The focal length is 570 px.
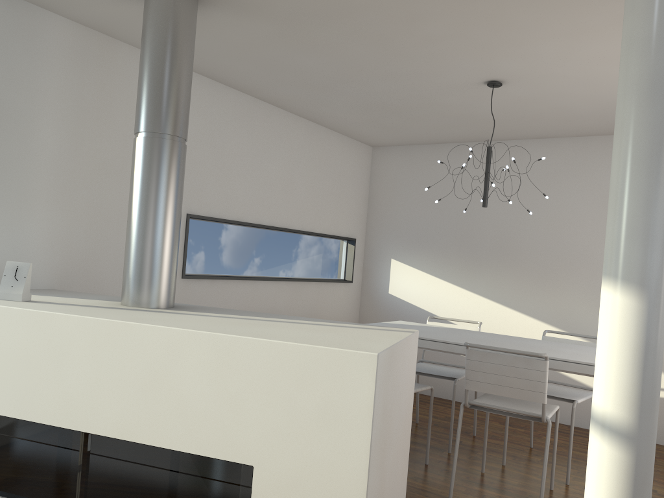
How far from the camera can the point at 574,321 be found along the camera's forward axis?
4.37 meters

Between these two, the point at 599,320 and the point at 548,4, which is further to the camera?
the point at 548,4

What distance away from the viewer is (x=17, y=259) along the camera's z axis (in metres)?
2.75

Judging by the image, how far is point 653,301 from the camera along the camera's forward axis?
136cm

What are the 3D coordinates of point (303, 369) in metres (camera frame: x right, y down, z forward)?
(-0.09, 0.31, 1.71)

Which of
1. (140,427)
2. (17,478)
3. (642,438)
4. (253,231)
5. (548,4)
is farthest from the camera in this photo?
(253,231)

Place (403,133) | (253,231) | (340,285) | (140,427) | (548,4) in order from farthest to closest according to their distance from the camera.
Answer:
1. (340,285)
2. (403,133)
3. (253,231)
4. (548,4)
5. (140,427)

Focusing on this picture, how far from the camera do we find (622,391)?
4.49 feet

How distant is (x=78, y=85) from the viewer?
2.94 meters

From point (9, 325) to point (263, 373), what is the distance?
3.25ft

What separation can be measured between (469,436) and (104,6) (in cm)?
330

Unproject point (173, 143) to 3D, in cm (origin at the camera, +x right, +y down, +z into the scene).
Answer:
(-66, -50, 239)

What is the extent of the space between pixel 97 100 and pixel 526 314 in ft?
11.2

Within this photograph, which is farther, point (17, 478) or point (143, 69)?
point (143, 69)

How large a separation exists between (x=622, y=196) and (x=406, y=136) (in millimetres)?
3586

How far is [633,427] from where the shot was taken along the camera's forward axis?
1359mm

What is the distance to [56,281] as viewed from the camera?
2.92 meters

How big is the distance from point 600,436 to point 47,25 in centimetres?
292

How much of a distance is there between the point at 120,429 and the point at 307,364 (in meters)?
0.70

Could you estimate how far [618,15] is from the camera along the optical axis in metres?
2.37

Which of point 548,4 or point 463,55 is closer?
point 548,4

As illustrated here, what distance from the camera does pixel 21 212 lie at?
2.75 metres

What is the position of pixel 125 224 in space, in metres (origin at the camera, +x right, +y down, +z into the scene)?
(-1.16, -0.22, 3.23)
